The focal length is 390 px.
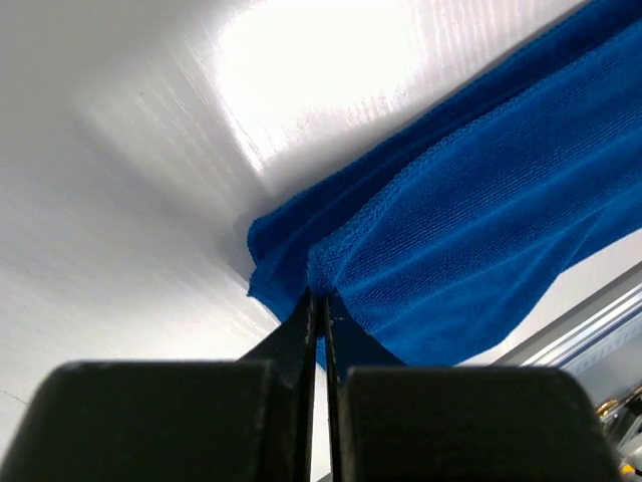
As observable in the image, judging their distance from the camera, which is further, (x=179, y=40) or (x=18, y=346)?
(x=18, y=346)

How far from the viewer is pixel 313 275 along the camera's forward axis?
13.8cm

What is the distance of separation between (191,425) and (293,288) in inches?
4.98

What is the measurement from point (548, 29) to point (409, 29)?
0.063 meters

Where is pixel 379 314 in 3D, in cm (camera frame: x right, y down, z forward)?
(2.7, 3.6, 18.1)

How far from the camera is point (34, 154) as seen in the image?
0.344 ft

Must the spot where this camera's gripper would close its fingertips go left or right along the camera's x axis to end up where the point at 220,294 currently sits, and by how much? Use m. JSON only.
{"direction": "left", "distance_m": 0.038}

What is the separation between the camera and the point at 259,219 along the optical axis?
0.147 meters

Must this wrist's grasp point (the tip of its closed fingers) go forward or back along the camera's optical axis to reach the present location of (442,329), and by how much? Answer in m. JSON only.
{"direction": "forward", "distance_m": 0.069}

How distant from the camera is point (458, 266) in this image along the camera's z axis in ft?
0.602

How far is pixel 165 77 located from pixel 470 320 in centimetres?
19.3

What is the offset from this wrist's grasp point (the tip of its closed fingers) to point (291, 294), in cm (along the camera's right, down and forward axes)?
(-1.0, 0.6, 1.1)

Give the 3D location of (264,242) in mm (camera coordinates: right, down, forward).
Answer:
(-21, 2, 150)

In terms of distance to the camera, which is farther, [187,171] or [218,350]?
[218,350]

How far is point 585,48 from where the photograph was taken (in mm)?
157

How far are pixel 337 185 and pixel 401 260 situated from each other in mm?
44

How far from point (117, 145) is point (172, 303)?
66mm

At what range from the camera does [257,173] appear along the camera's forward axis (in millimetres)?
134

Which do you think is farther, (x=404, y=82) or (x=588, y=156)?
(x=588, y=156)

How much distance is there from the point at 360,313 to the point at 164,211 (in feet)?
0.309

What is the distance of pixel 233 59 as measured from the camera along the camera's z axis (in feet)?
0.362

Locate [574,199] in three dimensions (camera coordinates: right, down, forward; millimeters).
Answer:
(122, -17, 188)

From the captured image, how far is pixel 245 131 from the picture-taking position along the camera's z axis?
124 millimetres

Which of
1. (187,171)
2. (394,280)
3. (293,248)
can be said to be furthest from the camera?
(394,280)

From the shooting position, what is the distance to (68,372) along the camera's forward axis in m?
0.036

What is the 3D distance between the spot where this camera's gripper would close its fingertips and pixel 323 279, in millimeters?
12

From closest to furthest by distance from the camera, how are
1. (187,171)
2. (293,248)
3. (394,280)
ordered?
(187,171) < (293,248) < (394,280)
